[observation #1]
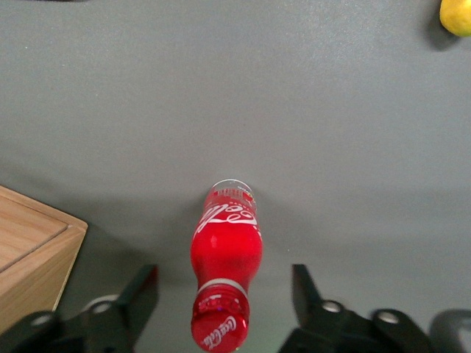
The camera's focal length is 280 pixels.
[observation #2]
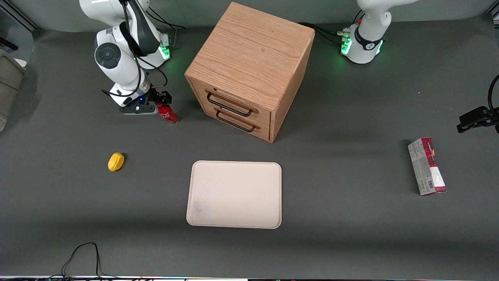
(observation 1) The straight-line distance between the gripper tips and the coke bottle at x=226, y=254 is 0.021 metres.
